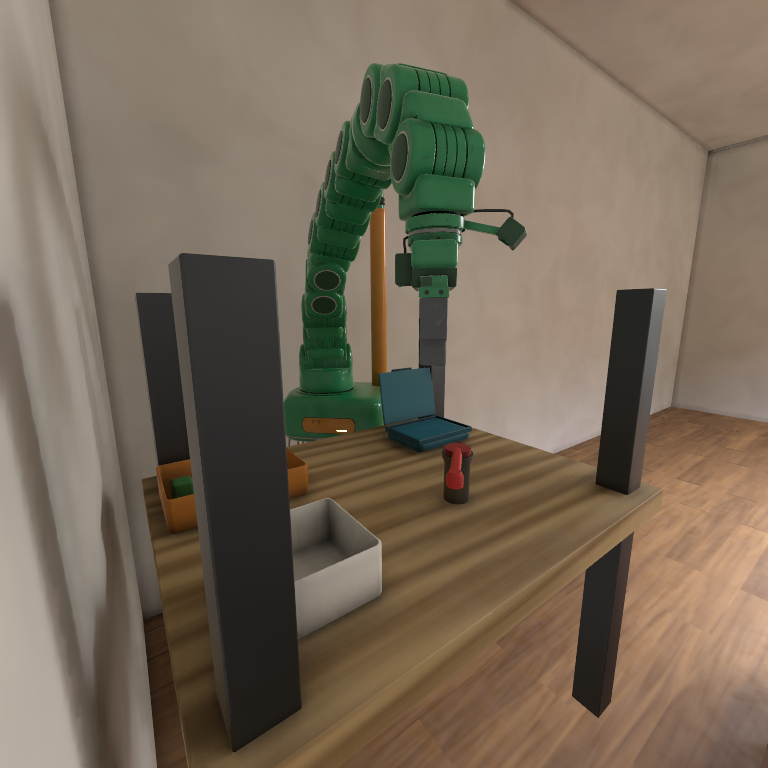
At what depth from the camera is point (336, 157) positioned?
0.63 metres

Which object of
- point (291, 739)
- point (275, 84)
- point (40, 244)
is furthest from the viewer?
point (275, 84)

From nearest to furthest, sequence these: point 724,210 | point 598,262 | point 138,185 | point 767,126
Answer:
point 138,185, point 598,262, point 767,126, point 724,210

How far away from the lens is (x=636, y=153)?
2.96m

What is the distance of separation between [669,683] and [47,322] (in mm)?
1697

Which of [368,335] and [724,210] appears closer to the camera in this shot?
[368,335]

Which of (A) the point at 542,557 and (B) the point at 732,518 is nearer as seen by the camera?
(A) the point at 542,557

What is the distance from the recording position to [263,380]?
222mm

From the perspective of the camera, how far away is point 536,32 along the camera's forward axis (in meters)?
2.09

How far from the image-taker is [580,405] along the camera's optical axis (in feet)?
10.03

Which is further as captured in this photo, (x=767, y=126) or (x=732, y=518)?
(x=767, y=126)

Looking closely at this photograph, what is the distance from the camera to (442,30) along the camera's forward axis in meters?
1.73

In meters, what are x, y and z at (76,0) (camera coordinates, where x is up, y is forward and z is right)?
(1.059, 1.025, -0.849)

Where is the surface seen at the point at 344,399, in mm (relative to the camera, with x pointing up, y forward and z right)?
(-44, 1062, -113)

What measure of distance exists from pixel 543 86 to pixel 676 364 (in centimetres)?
348.9

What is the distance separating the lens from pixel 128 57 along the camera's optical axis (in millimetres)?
1106

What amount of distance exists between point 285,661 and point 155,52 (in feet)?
5.33

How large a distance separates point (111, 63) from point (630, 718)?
7.807 ft

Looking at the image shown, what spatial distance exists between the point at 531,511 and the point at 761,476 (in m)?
3.07

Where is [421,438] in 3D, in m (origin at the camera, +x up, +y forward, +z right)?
(-0.114, 0.778, 0.079)

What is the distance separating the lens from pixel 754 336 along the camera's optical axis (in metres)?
3.69

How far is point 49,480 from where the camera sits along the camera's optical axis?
231mm

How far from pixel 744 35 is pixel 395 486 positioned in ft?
11.35
